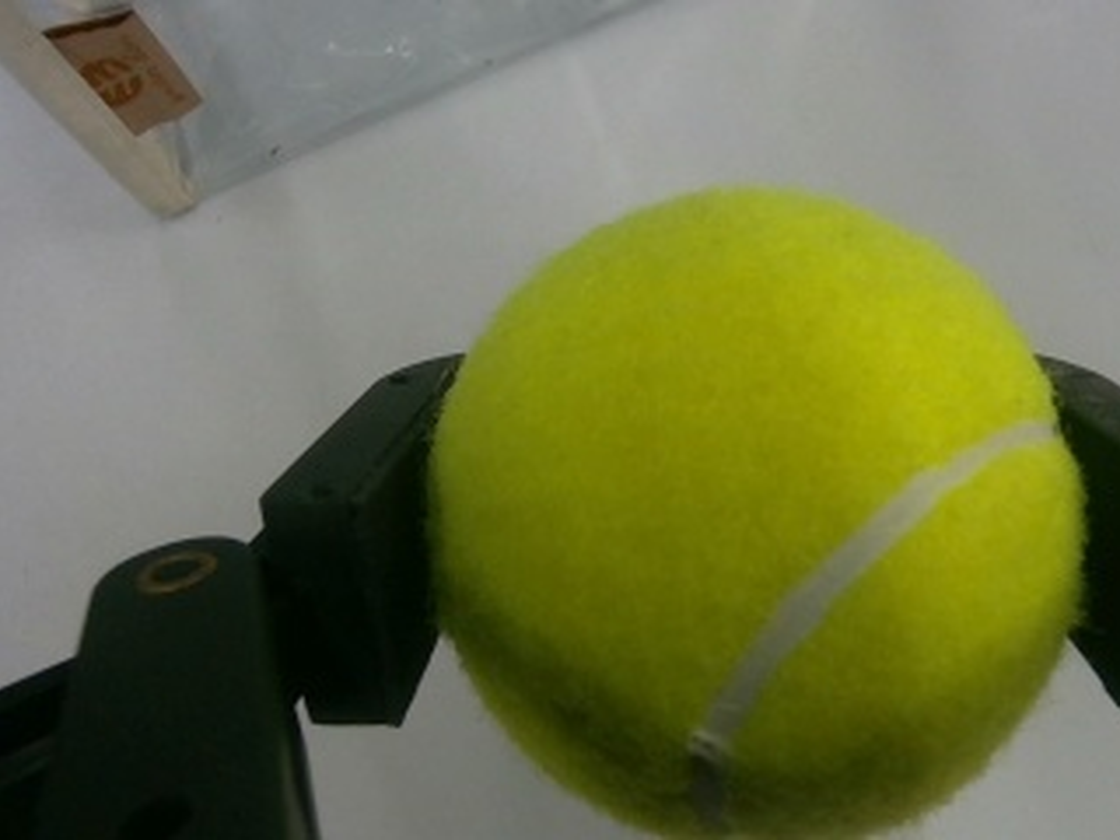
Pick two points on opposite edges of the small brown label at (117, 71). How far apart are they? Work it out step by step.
Physical span: about 1.7 cm
Opposite edges: (94, 90), (155, 42)
Apparent span = sqrt((155 - 94)^2 + (90 - 42)^2) = 78 px
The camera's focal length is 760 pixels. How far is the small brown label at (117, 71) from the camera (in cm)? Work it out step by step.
Distance from the camera = focal length * physical span / apparent span = 760 * 1.7 / 78 = 16.6 cm
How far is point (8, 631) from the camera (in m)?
0.20
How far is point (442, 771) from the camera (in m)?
0.20
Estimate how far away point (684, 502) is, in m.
0.07
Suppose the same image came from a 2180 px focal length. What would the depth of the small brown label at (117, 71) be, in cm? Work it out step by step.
Distance from the camera = focal length * physical span / apparent span = 2180 * 1.7 / 78 = 47.5 cm
